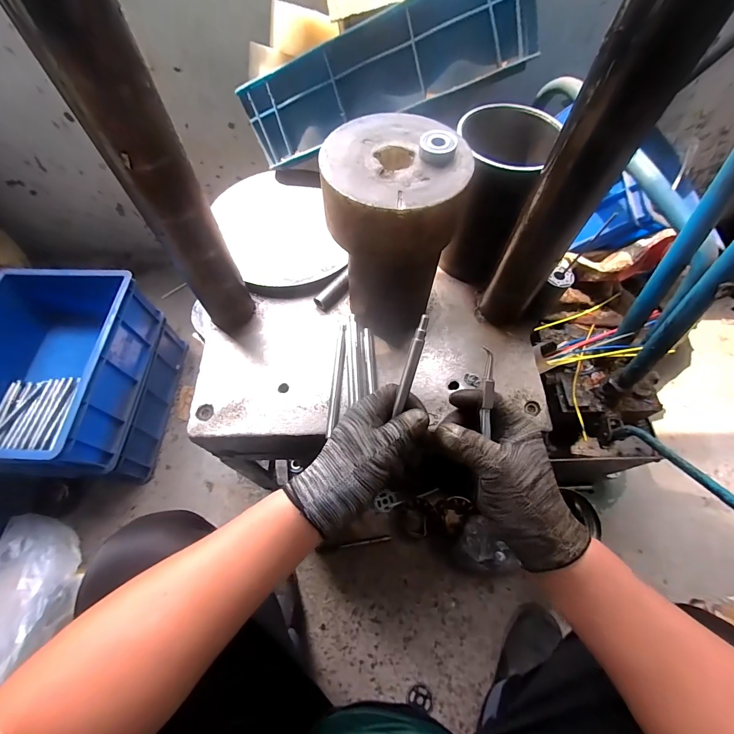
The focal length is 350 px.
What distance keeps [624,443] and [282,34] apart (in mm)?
928

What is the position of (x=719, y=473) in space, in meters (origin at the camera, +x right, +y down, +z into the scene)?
(0.835, 0.251, 0.829)

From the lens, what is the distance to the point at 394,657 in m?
0.682

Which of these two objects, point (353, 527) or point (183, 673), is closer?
point (183, 673)

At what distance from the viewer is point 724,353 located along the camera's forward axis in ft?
3.254

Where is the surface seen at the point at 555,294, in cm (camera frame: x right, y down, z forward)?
(25.2, -9.7, 46.8)

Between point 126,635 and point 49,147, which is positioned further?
point 49,147

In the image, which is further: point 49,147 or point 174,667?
point 49,147

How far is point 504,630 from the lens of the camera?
27.64 inches

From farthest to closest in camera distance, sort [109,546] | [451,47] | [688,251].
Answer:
[451,47] > [688,251] > [109,546]

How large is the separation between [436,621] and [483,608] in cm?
10.4

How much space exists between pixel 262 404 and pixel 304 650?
552 millimetres

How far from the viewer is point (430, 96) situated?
51.4 cm

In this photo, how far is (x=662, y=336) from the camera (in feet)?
1.450

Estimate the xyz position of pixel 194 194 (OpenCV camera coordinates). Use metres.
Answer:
(-0.170, -0.170, 0.345)

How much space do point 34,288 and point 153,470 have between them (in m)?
0.487

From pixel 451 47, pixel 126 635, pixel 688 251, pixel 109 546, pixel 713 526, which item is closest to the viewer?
pixel 126 635

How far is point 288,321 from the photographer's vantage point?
513 mm

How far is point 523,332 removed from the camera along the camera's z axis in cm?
50.7

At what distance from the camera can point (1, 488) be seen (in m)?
0.719

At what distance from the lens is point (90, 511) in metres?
0.798

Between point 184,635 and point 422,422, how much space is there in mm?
249

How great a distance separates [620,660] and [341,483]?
0.239m
